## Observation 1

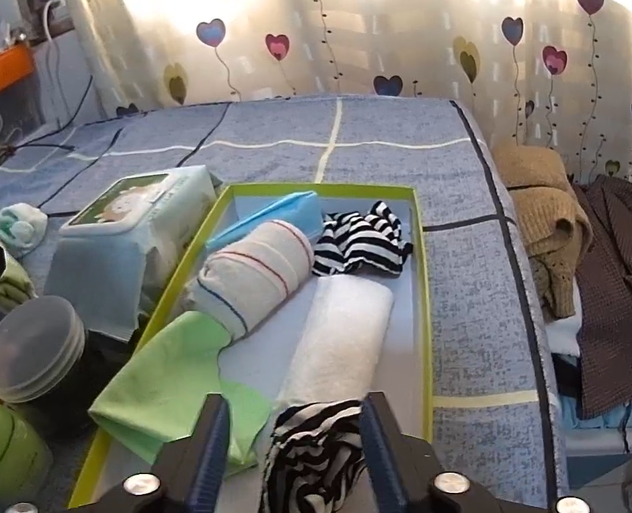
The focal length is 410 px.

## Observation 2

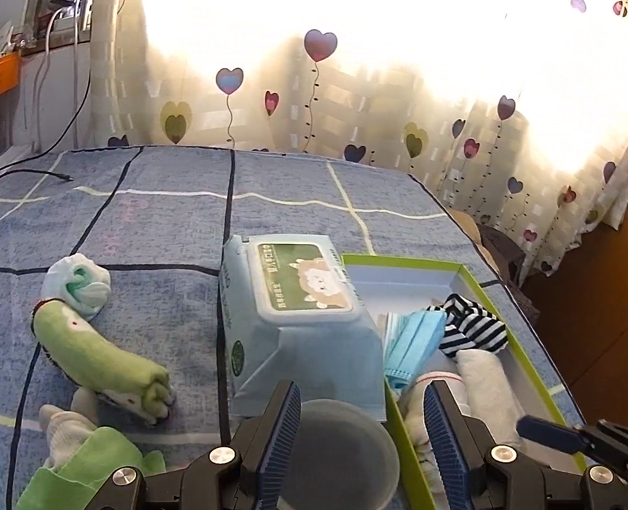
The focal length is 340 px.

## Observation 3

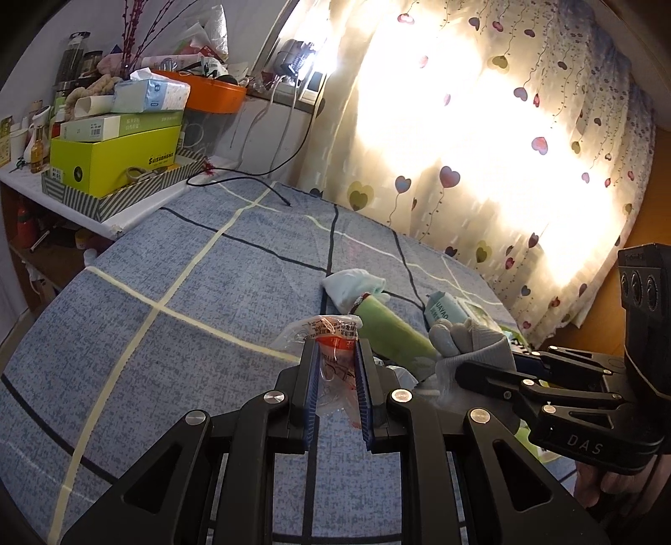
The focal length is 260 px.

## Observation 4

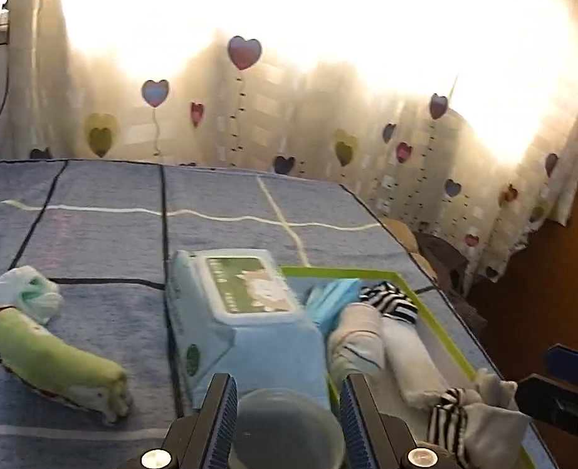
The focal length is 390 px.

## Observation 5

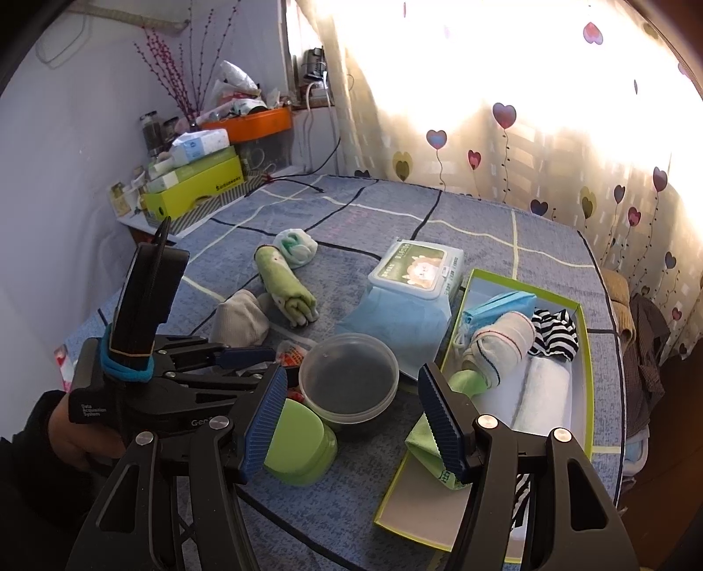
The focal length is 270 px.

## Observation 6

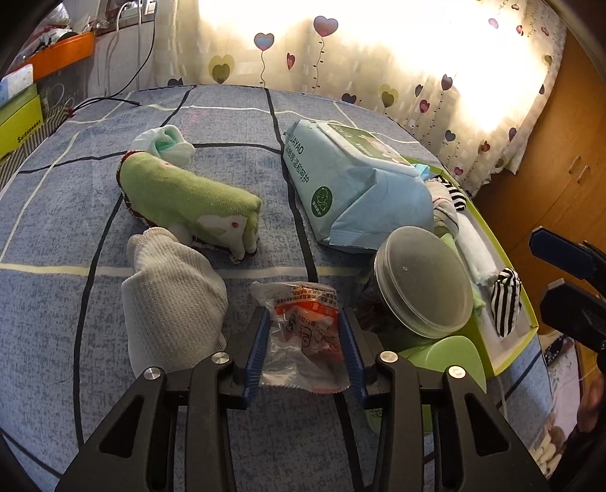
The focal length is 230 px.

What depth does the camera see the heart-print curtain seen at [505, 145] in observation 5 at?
48.5 centimetres.
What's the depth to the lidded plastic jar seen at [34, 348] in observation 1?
18.2 centimetres.
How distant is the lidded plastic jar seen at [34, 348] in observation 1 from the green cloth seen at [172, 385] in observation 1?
8.1 centimetres.
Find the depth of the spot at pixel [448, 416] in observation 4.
26.8 centimetres.
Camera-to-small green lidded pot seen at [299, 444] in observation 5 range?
14.6 centimetres.
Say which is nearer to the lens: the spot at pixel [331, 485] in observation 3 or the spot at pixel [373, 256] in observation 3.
The spot at pixel [331, 485] in observation 3.
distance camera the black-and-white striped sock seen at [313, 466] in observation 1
14.6 centimetres.
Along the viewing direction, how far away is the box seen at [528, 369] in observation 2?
25.5 centimetres.
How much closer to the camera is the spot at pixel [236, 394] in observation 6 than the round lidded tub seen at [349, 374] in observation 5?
12.4 centimetres.
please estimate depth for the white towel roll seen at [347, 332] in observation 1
21.9 centimetres.
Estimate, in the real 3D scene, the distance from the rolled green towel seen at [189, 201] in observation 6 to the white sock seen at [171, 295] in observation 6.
6.0 centimetres.
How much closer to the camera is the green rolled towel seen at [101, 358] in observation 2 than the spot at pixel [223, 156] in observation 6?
5.6 centimetres.
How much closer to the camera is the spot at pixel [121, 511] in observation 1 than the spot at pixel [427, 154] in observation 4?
83.5 centimetres.
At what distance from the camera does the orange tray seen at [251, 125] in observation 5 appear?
60.7 centimetres.
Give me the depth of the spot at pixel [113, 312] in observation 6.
10.8 centimetres.
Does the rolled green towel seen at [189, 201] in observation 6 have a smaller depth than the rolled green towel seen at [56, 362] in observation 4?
Yep.
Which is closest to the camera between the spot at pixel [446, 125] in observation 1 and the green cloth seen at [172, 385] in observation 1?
The green cloth seen at [172, 385] in observation 1.
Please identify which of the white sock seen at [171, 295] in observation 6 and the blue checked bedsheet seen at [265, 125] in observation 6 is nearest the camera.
The white sock.
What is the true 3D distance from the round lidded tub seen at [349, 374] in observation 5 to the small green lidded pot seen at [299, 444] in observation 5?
6.2 centimetres.
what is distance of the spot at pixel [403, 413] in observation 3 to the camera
7.1 centimetres.
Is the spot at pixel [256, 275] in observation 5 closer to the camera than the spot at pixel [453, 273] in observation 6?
Nope.
